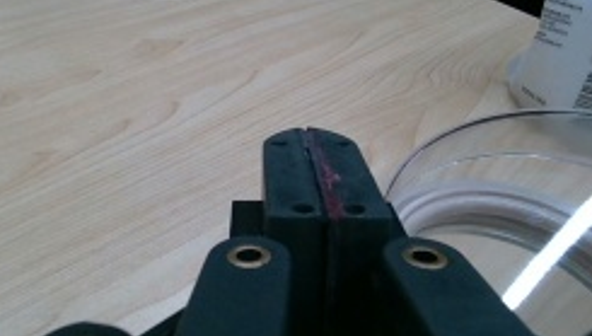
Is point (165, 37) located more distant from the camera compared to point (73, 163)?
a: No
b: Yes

b

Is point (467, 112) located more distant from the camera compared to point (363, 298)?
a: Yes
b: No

a

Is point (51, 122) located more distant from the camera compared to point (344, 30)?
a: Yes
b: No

b

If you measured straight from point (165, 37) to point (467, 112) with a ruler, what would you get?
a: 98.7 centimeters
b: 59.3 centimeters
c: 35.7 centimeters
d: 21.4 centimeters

d

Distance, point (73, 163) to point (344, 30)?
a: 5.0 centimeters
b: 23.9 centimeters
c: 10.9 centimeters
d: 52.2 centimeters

b

